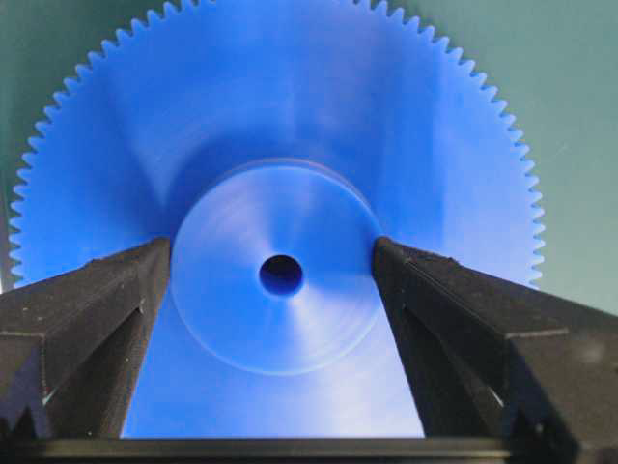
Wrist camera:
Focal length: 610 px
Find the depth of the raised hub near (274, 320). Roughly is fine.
~15 cm
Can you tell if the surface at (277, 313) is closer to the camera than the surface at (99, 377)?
no
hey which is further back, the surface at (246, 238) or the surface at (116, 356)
the surface at (246, 238)
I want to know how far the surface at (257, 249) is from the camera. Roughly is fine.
~15 cm
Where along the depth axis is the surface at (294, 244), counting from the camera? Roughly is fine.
~15 cm
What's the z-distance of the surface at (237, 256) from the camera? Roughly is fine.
~15 cm
